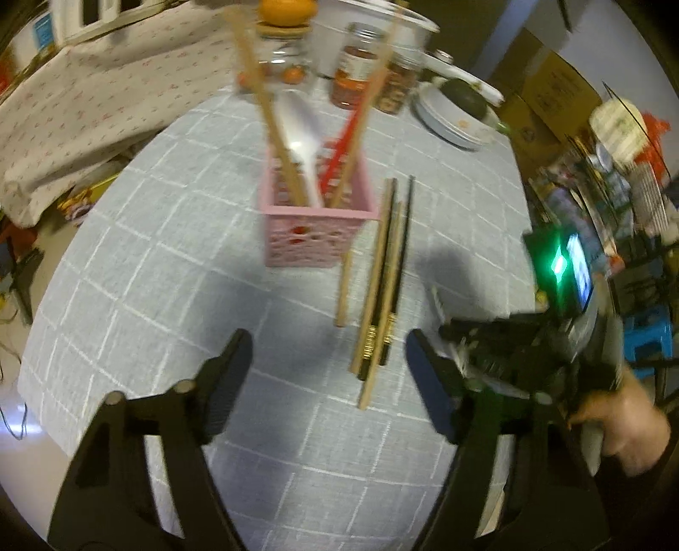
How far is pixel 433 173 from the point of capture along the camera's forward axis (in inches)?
13.78

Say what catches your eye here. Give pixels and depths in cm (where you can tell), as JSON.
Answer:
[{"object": "red utensil", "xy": [339, 153], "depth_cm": 18.6}, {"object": "pink perforated basket", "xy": [318, 231], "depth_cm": 18.6}, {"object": "orange", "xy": [288, 10]}, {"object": "white spoon", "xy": [304, 143], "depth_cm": 17.5}, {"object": "grey checked tablecloth", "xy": [169, 254], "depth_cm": 22.2}]

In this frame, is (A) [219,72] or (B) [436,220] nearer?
(B) [436,220]

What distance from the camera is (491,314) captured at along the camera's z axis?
276 millimetres

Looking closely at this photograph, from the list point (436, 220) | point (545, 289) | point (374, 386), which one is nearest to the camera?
point (545, 289)

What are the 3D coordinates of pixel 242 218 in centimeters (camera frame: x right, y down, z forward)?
(-8.7, -5.0, 25.4)

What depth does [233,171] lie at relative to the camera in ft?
0.901

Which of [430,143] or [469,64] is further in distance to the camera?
[469,64]

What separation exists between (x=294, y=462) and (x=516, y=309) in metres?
0.328

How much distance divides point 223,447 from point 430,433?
19.4 cm

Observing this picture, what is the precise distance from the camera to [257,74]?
0.428 ft

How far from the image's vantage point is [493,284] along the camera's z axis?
0.295m

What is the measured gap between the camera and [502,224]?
34.7cm

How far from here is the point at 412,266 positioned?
0.276 meters

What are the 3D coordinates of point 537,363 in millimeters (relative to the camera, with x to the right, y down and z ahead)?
(126, 58, 111)

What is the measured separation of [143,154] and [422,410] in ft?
1.468

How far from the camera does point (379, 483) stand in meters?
0.178

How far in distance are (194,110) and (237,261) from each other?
273 millimetres
